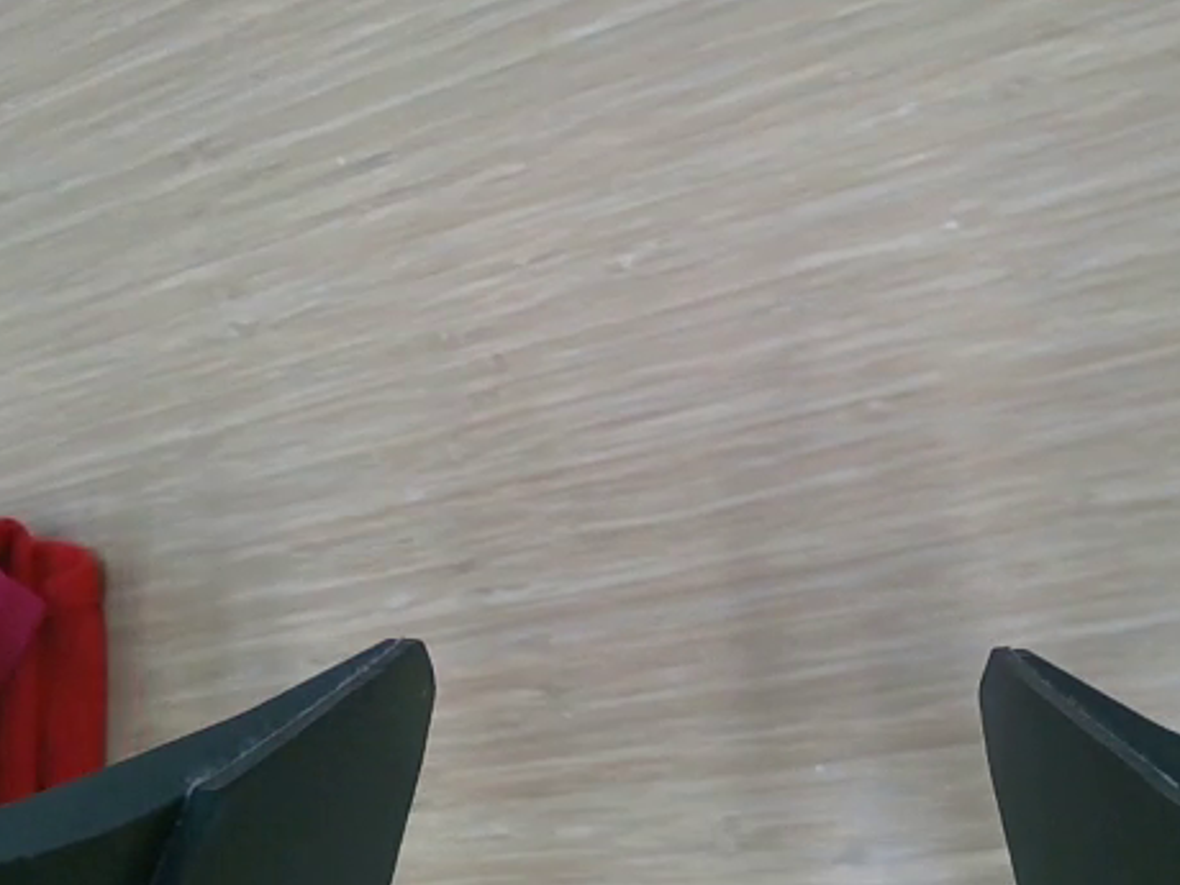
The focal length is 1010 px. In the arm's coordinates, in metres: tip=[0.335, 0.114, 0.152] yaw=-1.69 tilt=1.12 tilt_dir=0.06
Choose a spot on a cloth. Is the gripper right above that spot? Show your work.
Cloth: pixel (42, 734)
Going straight down, the gripper lands at: (878, 722)
Gap right in the image: about -0.292 m
Gap up in the image: about -0.004 m
Image right, in the arm's axes = (cos(yaw), sin(yaw)) = (cos(-1.69), sin(-1.69)) = (-0.119, -0.993)
Image up, in the arm's axes = (-sin(yaw), cos(yaw)) = (0.993, -0.119)
Move = gap right * image right + gap up * image up = -0.292 * (-0.119, -0.993) + (-0.004) * (0.993, -0.119) = (0.031, 0.290) m
Goal = tip + move = (0.335, 0.114) + (0.031, 0.290) = (0.366, 0.404) m
Length of the move = sqrt(0.031^2 + 0.290^2) = 0.292 m
Lined up (within 0.02 m)? 0.292 >= 0.02, so no
